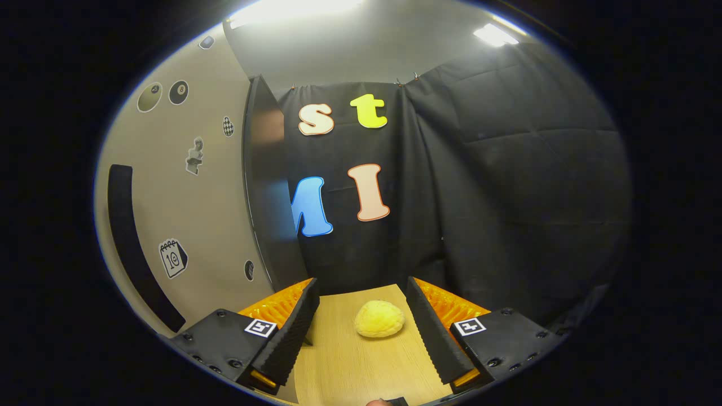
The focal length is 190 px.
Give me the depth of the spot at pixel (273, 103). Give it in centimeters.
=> Close to 43.8 centimeters.
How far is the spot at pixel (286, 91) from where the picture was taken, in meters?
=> It's 0.831 meters away.
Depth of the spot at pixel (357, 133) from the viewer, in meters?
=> About 0.852 meters.
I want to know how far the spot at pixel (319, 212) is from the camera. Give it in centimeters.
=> It's about 78.2 centimeters away.
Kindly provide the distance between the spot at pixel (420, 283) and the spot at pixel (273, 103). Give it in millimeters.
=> About 634 millimeters apart.
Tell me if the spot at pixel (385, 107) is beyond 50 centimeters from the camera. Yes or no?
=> Yes
